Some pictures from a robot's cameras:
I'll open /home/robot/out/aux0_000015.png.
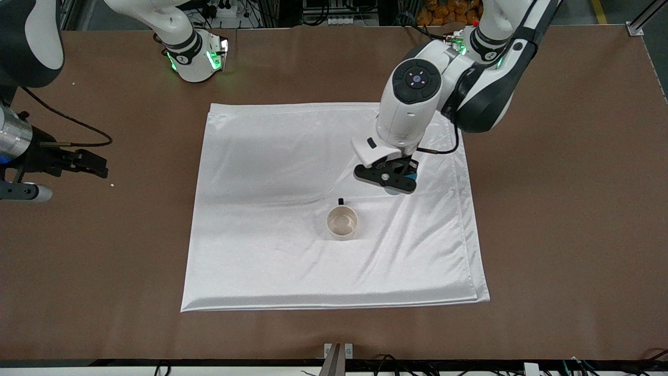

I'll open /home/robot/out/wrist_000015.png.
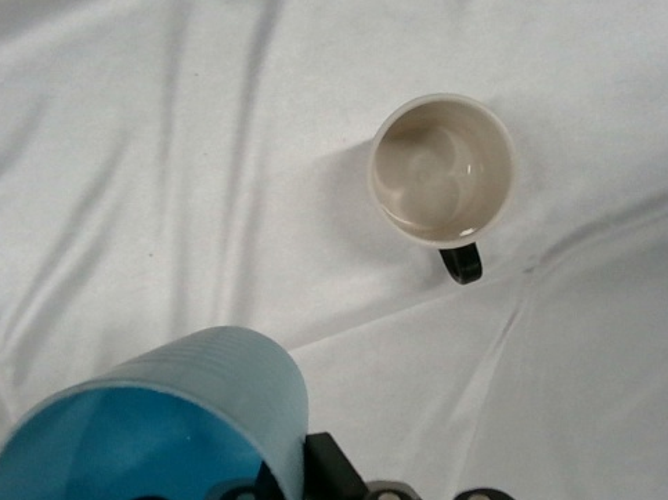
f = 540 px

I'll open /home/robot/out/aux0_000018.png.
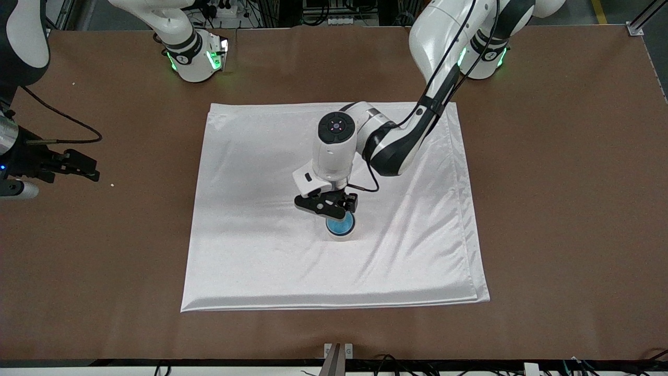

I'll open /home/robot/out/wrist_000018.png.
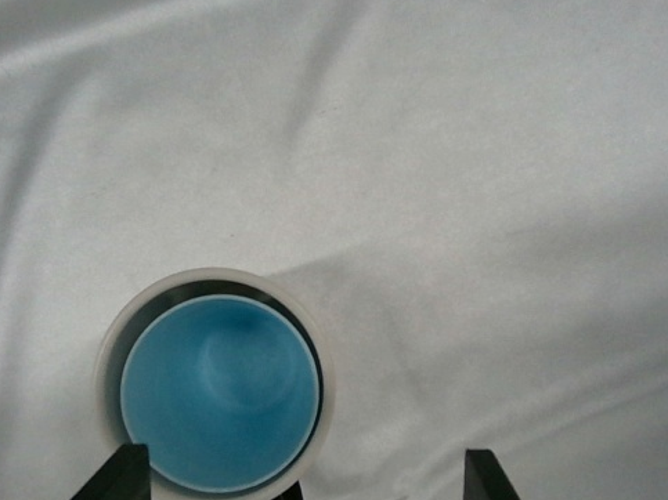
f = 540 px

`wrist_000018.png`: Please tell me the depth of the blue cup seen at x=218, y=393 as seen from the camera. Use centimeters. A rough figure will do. 24 cm
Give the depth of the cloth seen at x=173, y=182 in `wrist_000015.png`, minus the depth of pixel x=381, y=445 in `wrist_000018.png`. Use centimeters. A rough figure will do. 13 cm
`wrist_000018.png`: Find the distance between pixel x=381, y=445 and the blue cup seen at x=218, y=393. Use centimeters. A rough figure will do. 10 cm
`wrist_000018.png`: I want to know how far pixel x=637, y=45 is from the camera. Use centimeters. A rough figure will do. 30 cm
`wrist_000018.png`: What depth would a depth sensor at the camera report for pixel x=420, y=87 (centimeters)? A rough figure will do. 30 cm
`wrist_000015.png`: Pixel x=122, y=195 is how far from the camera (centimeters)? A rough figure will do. 42 cm
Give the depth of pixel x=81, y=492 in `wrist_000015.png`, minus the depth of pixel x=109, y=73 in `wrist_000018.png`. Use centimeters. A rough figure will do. -14 cm
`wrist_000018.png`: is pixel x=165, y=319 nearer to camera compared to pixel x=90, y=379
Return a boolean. true
